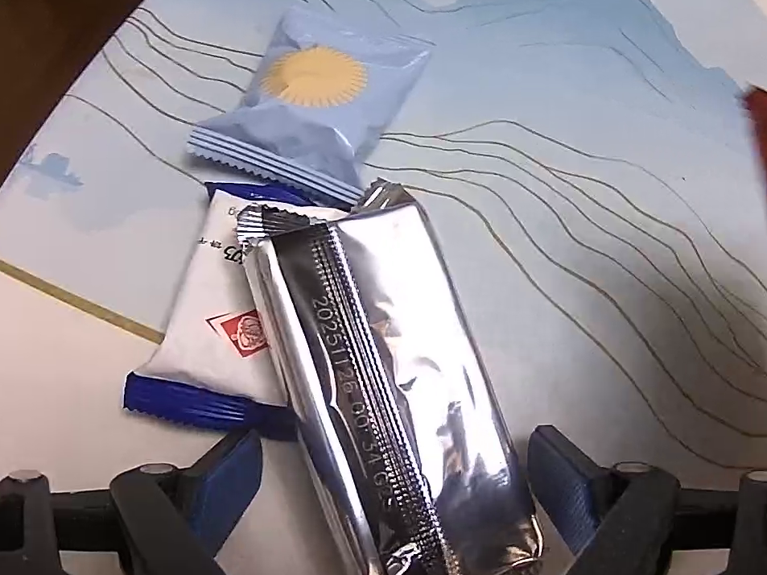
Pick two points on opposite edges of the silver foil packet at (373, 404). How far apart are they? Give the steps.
Physical span ≈ 4.7 cm
Edges: (300, 430), (482, 366)
Span in pixels = √((482 − 300)² + (430 − 366)²) = 193 px
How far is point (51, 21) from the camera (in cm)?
122.5
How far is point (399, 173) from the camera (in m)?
0.201
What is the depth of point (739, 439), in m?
0.168
